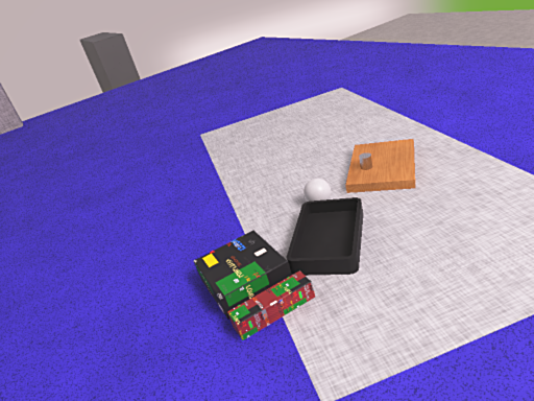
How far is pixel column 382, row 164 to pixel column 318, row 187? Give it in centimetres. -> 10.1 cm
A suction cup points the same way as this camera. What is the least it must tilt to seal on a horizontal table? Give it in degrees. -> 61 degrees
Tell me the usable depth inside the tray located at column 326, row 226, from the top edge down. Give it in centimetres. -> 1.4 cm
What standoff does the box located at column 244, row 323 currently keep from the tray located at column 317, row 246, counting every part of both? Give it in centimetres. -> 1.5 cm
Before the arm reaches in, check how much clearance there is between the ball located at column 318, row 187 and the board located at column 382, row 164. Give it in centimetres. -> 2.1 cm
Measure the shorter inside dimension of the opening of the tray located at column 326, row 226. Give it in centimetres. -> 5.9 cm
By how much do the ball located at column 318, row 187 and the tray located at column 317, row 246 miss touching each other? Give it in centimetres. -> 0.6 cm
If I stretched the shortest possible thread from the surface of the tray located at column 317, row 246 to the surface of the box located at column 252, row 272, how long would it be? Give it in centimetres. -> 0.5 cm
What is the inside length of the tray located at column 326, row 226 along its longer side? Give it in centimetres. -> 9.9 cm
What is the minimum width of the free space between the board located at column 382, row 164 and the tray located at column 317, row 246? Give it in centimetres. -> 4.1 cm
